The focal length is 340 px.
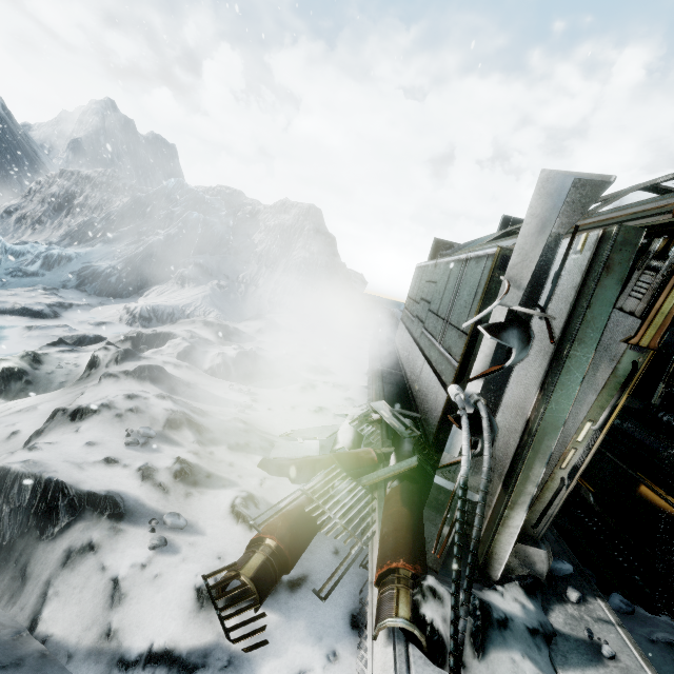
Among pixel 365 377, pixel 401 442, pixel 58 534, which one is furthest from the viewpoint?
pixel 365 377

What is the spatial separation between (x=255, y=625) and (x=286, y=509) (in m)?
0.78

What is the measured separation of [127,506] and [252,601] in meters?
1.19

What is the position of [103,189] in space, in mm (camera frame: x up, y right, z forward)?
(8198, -12924, 18672)

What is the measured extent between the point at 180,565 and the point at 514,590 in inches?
94.2

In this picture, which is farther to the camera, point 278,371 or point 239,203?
point 239,203

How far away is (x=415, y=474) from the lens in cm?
351

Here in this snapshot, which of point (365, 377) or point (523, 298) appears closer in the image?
point (523, 298)

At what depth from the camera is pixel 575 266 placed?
247 cm

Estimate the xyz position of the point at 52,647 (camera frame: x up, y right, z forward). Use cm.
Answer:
(-181, -167, 197)

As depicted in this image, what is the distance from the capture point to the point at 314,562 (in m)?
2.63

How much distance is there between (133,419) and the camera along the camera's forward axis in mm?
3410

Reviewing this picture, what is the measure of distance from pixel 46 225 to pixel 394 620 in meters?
22.9

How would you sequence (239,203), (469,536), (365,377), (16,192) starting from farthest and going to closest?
1. (16,192)
2. (239,203)
3. (365,377)
4. (469,536)

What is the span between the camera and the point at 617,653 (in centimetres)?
229

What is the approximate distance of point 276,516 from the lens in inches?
103

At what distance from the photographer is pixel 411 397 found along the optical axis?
629 cm

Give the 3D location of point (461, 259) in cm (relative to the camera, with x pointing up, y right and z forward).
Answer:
(121, 195, 527)

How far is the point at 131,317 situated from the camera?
992 centimetres

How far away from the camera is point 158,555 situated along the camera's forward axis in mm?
2361

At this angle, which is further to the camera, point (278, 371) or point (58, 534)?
point (278, 371)

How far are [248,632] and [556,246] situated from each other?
345 centimetres

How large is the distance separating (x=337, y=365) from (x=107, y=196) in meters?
18.5
